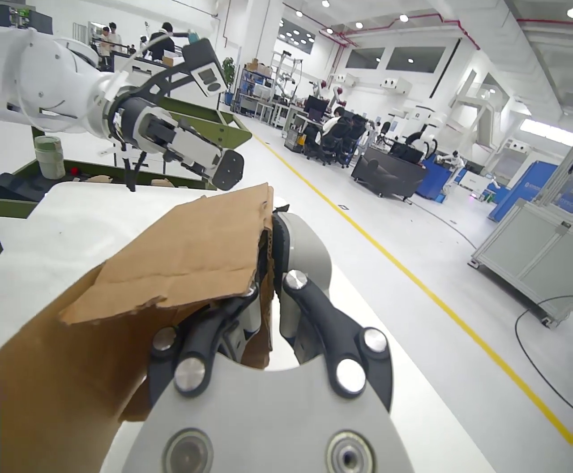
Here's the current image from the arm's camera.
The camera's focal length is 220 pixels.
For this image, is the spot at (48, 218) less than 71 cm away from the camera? Yep
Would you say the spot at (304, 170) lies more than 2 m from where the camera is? Yep
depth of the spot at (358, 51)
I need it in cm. 722.0 cm
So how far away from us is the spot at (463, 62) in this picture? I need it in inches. 208.0 in
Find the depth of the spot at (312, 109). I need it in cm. 473.9 cm
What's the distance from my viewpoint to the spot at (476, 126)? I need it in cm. 599.1 cm
